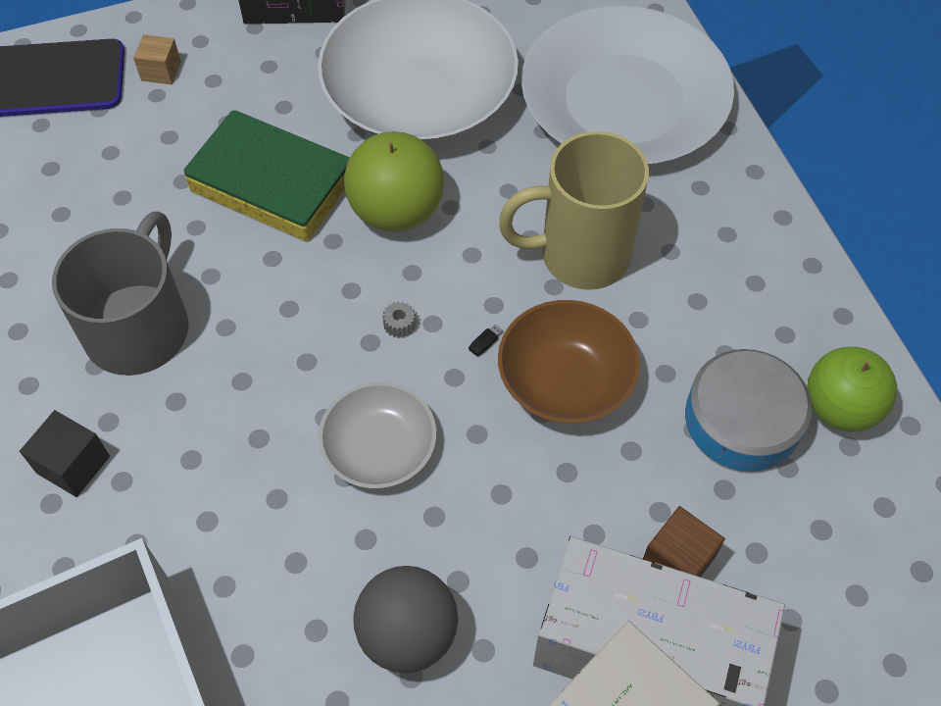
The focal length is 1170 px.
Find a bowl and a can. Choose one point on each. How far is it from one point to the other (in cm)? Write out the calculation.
Bowl: pixel (418, 67), depth ≈ 102.2 cm
Can: pixel (748, 410), depth ≈ 81.7 cm
Difference in the image plane ≈ 37.7 cm
Depth difference = 102.2 - 81.7 = 20.5 cm
Straight-line distance = √(difference in the image plane² + depth difference²) = √(37.7² + 20.5²) = 42.9 cm
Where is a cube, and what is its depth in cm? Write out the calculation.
Pixel: (157, 59)
Edges: (134, 56), (180, 62)
Span in pixels = √((180 - 134)² + (62 - 56)²) = 46 px
Actual span ≈ 4.0 cm
Distance from the camera = focal length × actual span / span in pixels = 1170 × 4.0 / 46 = 101.7 cm
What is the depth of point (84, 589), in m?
0.737
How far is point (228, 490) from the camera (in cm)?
82.4
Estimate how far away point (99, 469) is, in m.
0.831
